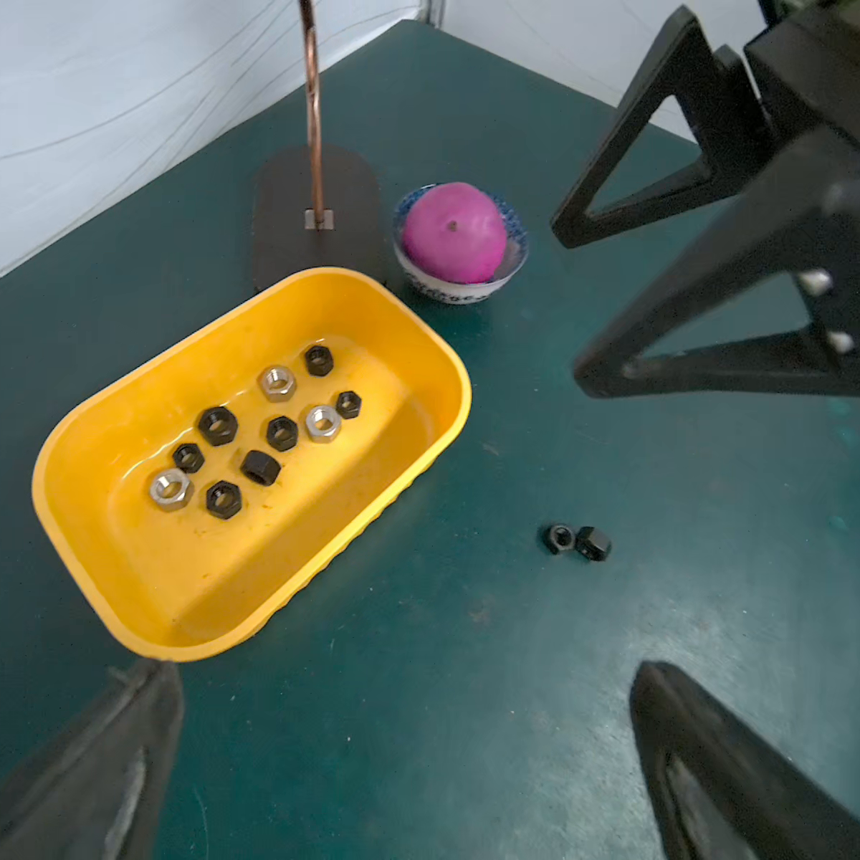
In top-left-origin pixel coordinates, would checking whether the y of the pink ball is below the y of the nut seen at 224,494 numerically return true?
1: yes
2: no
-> 1: yes
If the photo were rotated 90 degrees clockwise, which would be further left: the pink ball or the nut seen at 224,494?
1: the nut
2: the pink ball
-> 1: the nut
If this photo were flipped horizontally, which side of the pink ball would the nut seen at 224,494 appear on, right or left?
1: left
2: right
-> 2: right
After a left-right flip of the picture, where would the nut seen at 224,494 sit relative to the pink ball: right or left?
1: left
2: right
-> 2: right
